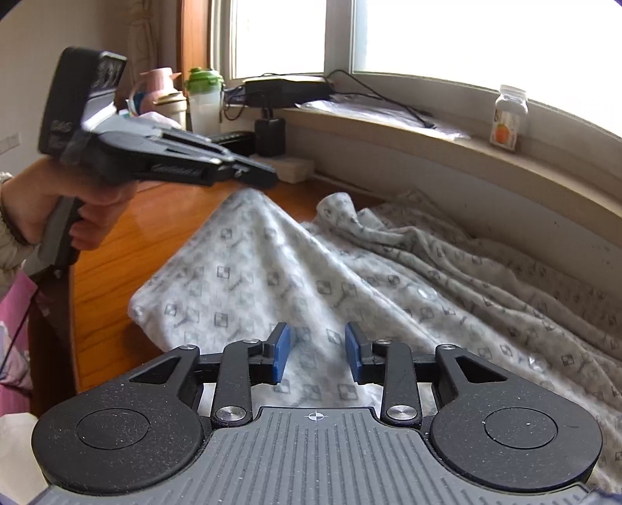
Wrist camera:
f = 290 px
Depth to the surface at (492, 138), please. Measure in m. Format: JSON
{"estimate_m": 0.289}
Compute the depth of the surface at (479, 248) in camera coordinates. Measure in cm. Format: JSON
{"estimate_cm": 26.2}
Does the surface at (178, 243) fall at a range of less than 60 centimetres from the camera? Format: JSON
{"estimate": true}
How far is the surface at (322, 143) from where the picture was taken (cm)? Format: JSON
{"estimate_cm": 45.2}
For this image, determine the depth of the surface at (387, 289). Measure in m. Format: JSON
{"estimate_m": 0.238}
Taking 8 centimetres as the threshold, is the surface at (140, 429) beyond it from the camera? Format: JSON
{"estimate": false}
